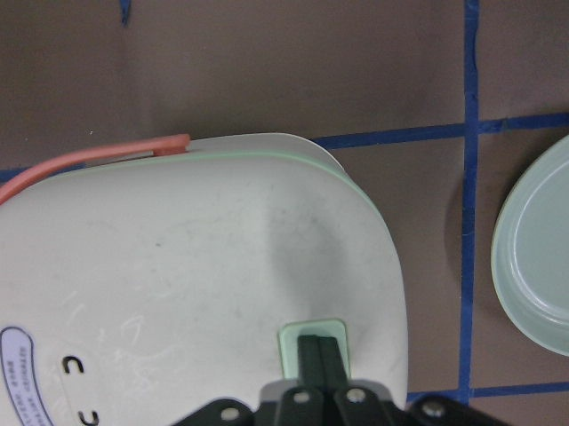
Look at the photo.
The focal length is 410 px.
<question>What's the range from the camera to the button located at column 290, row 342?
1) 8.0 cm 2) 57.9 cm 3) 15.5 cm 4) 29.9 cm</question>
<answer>3</answer>
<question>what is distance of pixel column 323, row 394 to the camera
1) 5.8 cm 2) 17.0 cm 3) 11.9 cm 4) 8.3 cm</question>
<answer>3</answer>
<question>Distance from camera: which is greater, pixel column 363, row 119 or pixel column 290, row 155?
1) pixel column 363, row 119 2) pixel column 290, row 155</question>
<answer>1</answer>
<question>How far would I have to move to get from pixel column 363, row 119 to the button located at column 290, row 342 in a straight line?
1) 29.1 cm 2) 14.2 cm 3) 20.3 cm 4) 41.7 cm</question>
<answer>3</answer>
